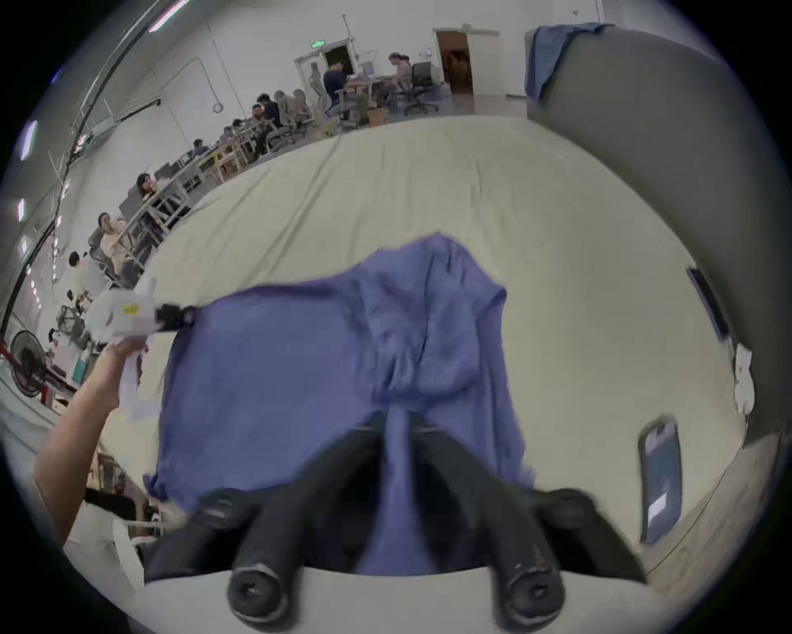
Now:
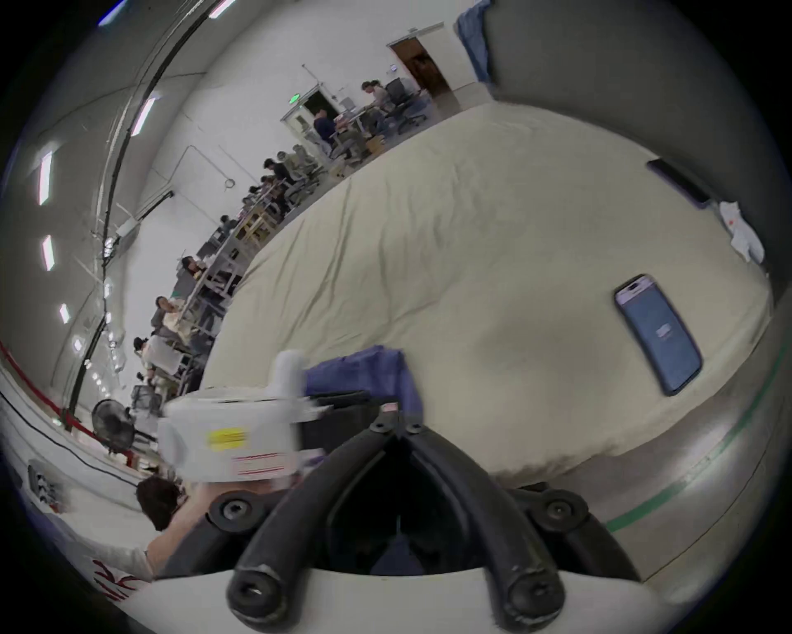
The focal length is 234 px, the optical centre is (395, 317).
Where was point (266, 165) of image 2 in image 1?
[260, 99]
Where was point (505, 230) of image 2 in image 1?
[538, 288]
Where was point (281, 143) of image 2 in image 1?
[285, 83]
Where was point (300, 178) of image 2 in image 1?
[288, 123]
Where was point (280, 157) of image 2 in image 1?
[277, 96]
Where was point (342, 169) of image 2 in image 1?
[334, 128]
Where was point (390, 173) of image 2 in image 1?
[390, 146]
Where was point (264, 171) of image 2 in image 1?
[255, 106]
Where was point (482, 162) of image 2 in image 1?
[513, 177]
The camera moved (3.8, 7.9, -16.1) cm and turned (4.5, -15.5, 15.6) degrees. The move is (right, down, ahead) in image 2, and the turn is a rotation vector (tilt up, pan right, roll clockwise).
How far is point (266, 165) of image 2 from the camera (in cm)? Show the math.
In image 1: (260, 99)
Lens distortion: too large to triangulate
Depth: about 371.0 cm
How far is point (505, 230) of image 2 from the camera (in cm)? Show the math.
In image 1: (538, 288)
Lens distortion: too large to triangulate
Depth: about 37.5 cm
